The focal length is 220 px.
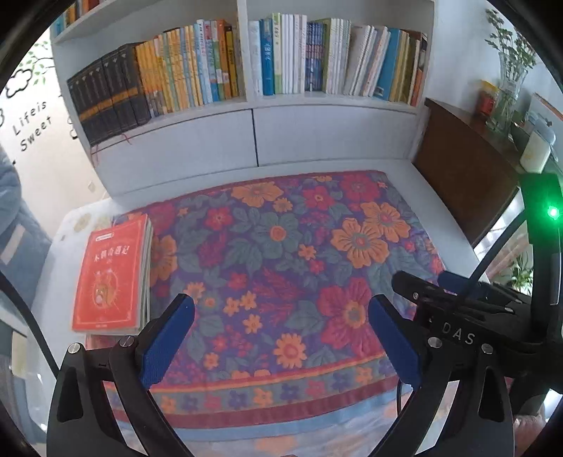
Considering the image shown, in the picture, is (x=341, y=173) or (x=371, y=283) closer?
(x=371, y=283)

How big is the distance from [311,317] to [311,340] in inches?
1.52

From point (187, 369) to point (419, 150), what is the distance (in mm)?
857

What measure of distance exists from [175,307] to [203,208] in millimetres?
425

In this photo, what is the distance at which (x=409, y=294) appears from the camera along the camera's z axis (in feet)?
0.504

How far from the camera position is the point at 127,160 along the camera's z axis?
0.471 meters

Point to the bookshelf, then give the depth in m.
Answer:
(246, 95), 0.441 m

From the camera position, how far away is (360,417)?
23.5 cm

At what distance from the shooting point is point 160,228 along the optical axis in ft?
1.485

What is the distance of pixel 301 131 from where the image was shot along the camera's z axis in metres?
0.538

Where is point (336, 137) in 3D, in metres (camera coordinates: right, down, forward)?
(0.162, -0.289, 0.566)

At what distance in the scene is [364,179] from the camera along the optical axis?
0.552 m

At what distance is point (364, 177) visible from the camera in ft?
1.825

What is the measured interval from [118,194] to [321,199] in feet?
1.986

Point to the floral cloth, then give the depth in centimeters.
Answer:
[281,253], 41.6 centimeters

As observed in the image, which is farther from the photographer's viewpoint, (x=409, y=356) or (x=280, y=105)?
(x=280, y=105)

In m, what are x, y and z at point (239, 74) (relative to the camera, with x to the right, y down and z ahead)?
(-0.101, -0.409, 0.425)

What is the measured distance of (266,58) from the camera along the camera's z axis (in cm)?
39.7

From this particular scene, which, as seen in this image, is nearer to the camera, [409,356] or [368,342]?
[409,356]
